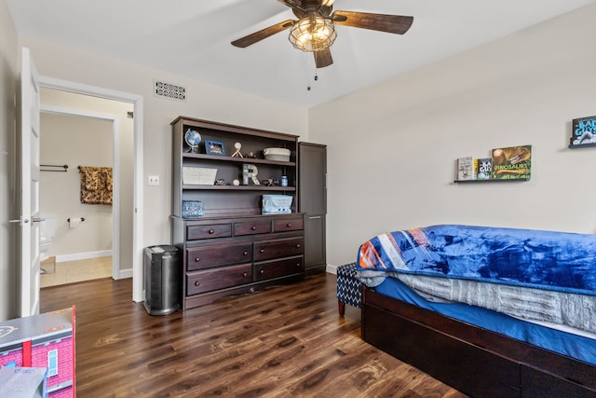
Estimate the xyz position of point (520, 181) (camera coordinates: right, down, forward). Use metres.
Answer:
(1.89, -0.15, 2.28)

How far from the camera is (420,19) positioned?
2.15 m

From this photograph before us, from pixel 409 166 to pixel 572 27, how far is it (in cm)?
160

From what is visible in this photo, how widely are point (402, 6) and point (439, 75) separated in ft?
3.50

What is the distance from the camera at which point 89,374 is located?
1.72 m

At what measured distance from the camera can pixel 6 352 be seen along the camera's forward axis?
1163mm

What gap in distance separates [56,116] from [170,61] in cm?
322

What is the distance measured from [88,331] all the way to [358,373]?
7.28 ft

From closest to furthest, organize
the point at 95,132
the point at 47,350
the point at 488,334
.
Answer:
1. the point at 47,350
2. the point at 488,334
3. the point at 95,132

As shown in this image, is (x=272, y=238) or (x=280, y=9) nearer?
(x=280, y=9)

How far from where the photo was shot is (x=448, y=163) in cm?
274

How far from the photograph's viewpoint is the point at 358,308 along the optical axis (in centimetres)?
271

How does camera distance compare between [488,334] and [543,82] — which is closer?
[488,334]

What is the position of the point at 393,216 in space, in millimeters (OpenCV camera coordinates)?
(1137, 211, 3201)

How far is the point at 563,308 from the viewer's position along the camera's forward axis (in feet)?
4.14

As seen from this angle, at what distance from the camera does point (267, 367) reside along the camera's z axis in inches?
71.2

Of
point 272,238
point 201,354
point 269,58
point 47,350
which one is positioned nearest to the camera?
point 47,350

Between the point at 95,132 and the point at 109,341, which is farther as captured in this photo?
the point at 95,132

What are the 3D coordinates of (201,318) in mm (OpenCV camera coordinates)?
(-906, 1121, 2527)

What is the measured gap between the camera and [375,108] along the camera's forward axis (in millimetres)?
3406

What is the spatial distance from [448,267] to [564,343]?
1.87 ft

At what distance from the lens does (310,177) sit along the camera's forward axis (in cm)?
390

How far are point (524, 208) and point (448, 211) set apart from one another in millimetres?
606
